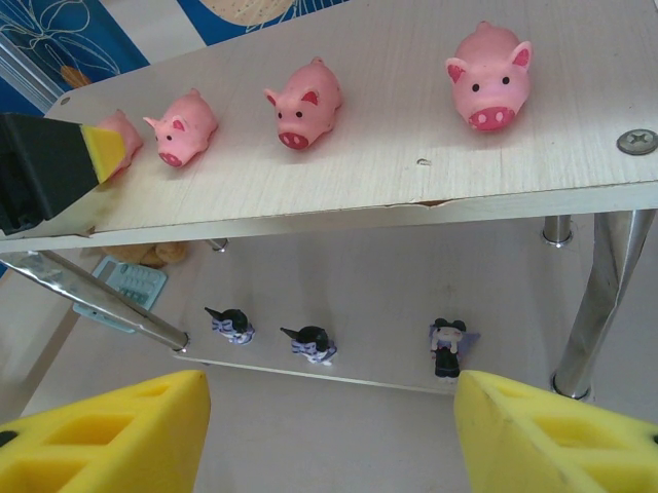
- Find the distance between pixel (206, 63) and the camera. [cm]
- I'd say 33.2 cm.
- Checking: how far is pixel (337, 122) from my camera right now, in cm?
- Roughly 21.9 cm from the viewpoint.
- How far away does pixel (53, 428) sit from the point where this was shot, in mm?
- Estimated at 65 mm.
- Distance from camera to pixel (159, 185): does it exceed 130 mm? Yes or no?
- Yes.
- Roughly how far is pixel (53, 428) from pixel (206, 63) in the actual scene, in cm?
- Straight line: 32.7 cm.
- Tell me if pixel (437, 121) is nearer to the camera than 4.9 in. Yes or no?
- No.
